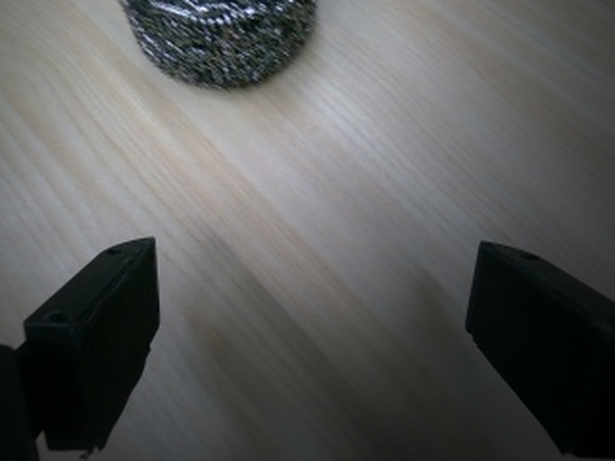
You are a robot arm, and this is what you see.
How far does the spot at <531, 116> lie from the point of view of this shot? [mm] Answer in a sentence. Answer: The spot at <531, 116> appears at a camera distance of 127 millimeters.
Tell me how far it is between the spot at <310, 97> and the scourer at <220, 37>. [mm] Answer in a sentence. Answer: As the crow flies, the spot at <310, 97> to the scourer at <220, 37> is 34 millimeters.
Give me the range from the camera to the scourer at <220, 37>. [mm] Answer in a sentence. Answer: The camera is separated from the scourer at <220, 37> by 109 millimeters.
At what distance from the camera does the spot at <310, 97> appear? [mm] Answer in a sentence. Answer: The spot at <310, 97> sits 130 millimeters from the camera.
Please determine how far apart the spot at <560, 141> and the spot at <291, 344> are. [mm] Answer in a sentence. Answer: The spot at <560, 141> and the spot at <291, 344> are 96 millimeters apart.
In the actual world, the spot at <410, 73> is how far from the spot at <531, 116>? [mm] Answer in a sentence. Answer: In the real scene, the spot at <410, 73> and the spot at <531, 116> are separated by 37 millimeters, point to point.
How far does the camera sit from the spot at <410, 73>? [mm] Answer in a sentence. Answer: As far as I can tell, the spot at <410, 73> is 131 millimeters from the camera.
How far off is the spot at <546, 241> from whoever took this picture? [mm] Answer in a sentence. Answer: The depth of the spot at <546, 241> is 120 millimeters.
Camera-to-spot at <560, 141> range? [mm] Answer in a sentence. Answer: The camera's distance to the spot at <560, 141> comes out to 126 millimeters.
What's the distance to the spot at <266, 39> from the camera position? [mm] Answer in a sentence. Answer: From the viewpoint of this photo, the spot at <266, 39> is 116 millimeters away.
